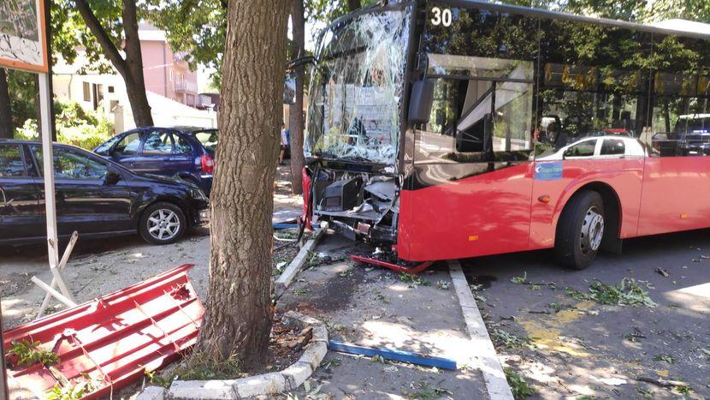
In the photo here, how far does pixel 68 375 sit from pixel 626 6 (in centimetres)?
1842

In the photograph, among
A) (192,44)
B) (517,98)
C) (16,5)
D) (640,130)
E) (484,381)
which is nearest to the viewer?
(16,5)

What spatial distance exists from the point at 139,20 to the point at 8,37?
1448cm

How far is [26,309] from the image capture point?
16.4ft

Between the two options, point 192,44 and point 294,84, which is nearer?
point 294,84

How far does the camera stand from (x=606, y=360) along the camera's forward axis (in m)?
4.34

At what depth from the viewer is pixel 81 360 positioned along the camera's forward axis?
3.39 metres

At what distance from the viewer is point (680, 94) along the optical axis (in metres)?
7.39

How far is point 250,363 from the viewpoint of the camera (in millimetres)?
3559

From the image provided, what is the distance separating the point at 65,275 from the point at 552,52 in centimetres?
640

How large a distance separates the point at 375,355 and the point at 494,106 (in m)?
3.20

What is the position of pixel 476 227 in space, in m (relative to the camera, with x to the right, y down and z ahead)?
(1.39, 0.31, 5.87)

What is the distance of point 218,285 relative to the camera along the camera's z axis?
11.6 ft

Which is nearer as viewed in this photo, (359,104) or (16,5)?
(16,5)

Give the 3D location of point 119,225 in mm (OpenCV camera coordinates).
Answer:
(-3279, 357, 7102)

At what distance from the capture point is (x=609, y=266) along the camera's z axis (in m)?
7.13

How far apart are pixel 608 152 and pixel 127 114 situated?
93.3 ft

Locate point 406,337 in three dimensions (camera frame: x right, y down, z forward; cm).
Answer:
(45, 120, 447)

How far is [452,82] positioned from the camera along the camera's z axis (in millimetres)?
5480

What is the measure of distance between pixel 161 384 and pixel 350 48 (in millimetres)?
4527

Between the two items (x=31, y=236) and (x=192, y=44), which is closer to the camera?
(x=31, y=236)

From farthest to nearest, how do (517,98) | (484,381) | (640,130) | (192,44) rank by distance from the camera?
(192,44)
(640,130)
(517,98)
(484,381)

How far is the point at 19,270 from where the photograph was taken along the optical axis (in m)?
6.32
